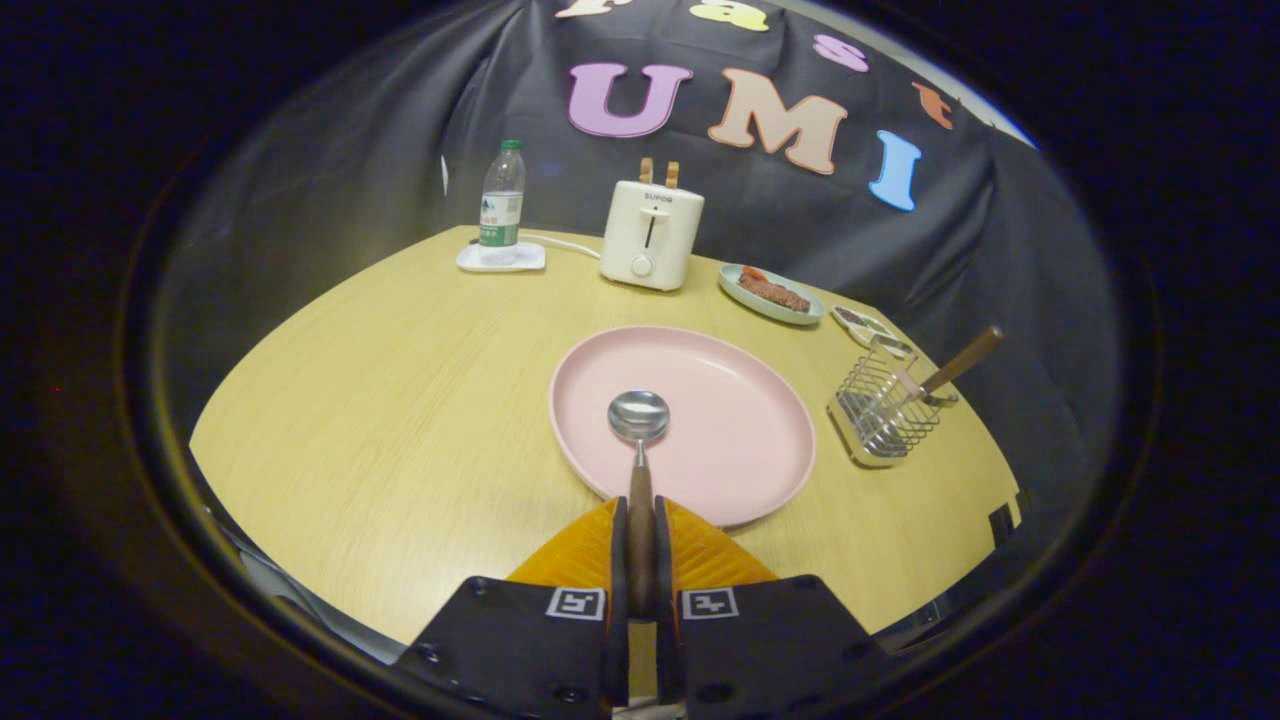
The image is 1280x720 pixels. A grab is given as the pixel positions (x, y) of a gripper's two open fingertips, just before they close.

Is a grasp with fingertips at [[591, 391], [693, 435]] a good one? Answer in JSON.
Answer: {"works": true}

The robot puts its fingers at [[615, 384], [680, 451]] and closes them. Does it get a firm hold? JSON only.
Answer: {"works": true}

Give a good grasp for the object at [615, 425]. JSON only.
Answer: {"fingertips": [[584, 405], [689, 432]]}

